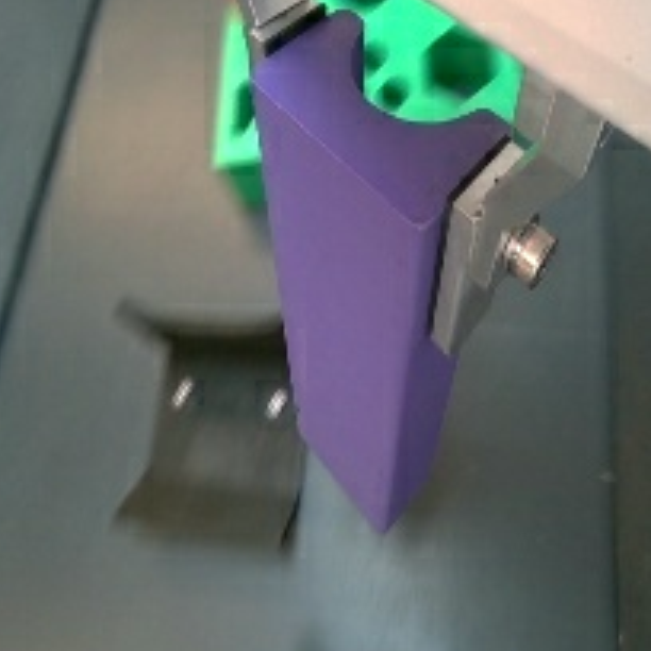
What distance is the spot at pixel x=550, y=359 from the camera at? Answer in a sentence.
The spot at pixel x=550, y=359 lies at roughly 0.337m from the camera.
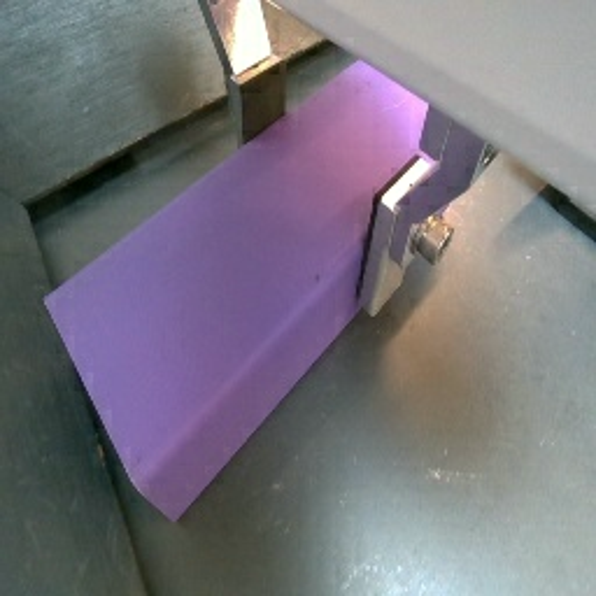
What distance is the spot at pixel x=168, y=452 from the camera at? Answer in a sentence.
The spot at pixel x=168, y=452 lies at roughly 0.101m from the camera.
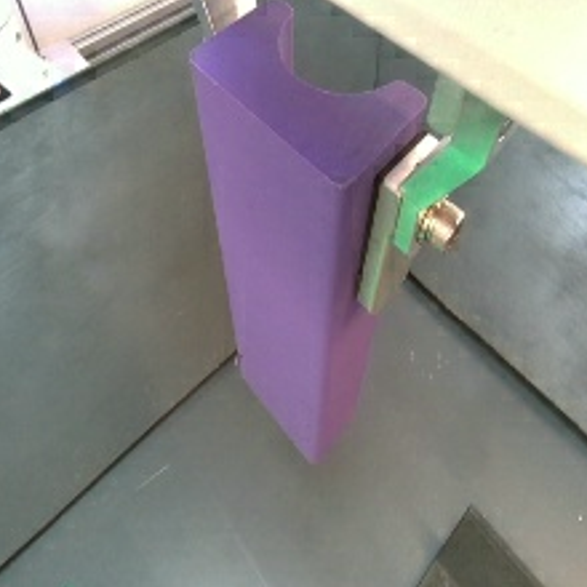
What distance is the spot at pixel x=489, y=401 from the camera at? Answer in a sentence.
The spot at pixel x=489, y=401 lies at roughly 0.369m from the camera.
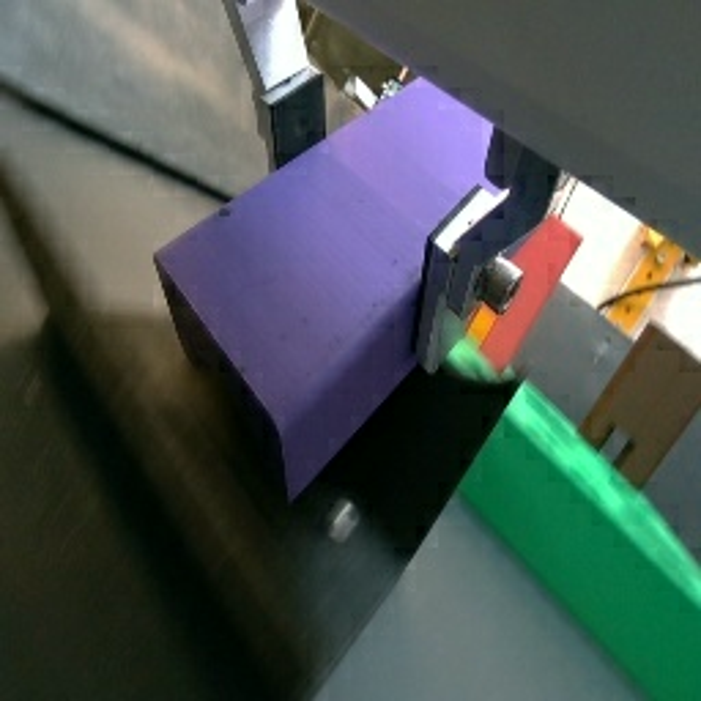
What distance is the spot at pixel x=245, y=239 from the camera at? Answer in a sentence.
The spot at pixel x=245, y=239 lies at roughly 0.124m from the camera.
